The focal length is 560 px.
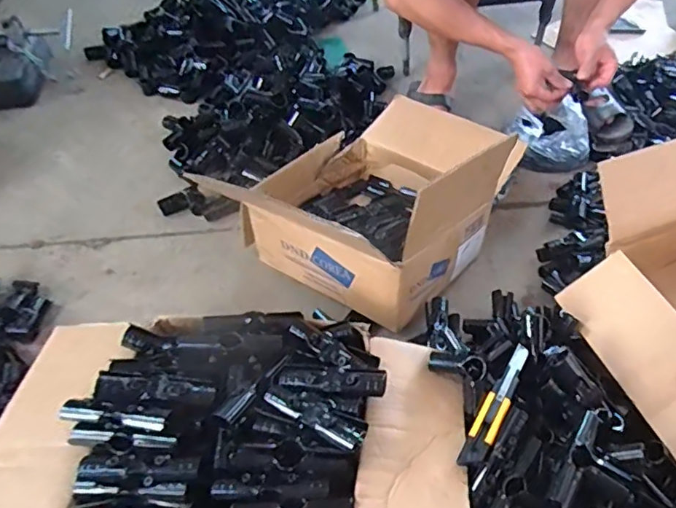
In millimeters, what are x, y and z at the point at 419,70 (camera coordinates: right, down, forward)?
(227, -494, 1501)

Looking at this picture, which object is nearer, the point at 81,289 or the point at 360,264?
the point at 360,264

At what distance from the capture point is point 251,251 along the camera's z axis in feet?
3.53

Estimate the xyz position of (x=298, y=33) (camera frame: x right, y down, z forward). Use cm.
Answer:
(-9.3, -58.5, 153.9)

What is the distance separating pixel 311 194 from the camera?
3.593 ft

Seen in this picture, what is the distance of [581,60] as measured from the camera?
110.0cm

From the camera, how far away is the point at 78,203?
124.7 centimetres

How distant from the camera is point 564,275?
979 mm

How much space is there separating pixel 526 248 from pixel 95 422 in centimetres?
77.4

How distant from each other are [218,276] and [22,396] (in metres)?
0.36

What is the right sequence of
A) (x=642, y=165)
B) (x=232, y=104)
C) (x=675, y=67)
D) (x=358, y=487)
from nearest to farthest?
(x=358, y=487)
(x=642, y=165)
(x=232, y=104)
(x=675, y=67)

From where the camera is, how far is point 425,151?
108.3 centimetres

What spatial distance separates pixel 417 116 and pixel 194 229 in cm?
49.1

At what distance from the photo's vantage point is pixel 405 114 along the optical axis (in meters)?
1.10

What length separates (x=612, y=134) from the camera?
1275mm

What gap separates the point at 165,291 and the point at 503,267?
2.037 feet

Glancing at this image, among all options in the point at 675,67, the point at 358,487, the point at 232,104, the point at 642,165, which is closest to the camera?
the point at 358,487

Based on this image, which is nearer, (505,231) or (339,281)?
(339,281)

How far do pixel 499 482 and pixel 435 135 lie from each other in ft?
2.19

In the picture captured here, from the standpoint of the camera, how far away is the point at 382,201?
3.449ft

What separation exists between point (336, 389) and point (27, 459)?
0.36m

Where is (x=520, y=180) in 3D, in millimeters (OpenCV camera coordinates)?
(402, -161, 1171)

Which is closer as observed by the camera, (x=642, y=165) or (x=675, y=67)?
(x=642, y=165)
